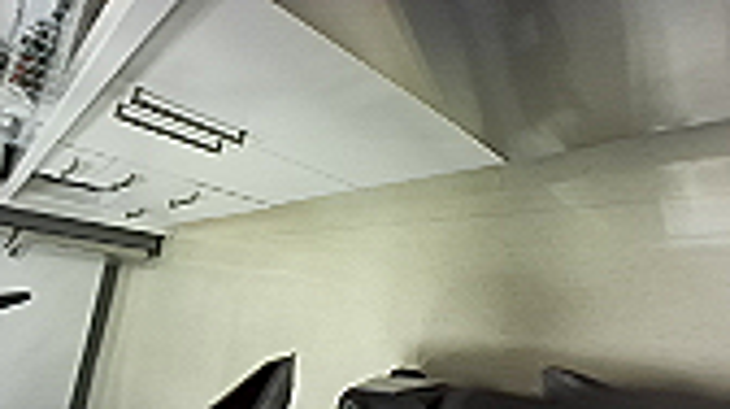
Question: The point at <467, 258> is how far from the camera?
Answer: 104.0 cm.

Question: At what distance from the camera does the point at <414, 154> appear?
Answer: 92.0 cm.

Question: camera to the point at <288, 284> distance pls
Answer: 156.7 cm.

